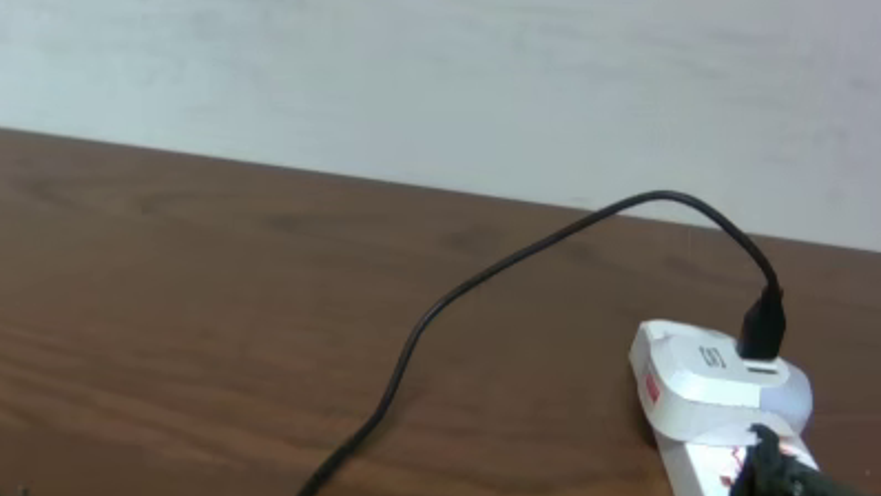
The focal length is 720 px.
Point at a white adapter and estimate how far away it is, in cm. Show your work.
Position in the image: (711, 390)
Edges: (706, 443), (731, 337)
Apparent span = sqrt((731 - 706)**2 + (443 - 337)**2) = 109 px
Actual span ~ 5.2 cm
Distance from the camera = focal length * actual span / apparent span = 720 * 5.2 / 109 = 34.3 cm
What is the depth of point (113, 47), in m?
0.59
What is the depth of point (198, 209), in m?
0.54
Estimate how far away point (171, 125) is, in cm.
62.0
